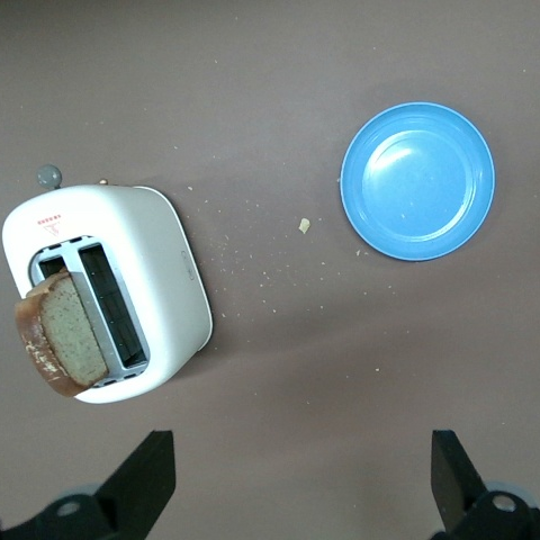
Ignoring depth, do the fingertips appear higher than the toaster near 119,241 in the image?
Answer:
no
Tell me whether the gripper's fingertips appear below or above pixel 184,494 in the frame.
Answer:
above
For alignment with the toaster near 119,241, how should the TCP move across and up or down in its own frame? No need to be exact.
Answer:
197 millimetres left, 72 millimetres up
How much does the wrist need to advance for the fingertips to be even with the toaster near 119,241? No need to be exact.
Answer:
265 millimetres
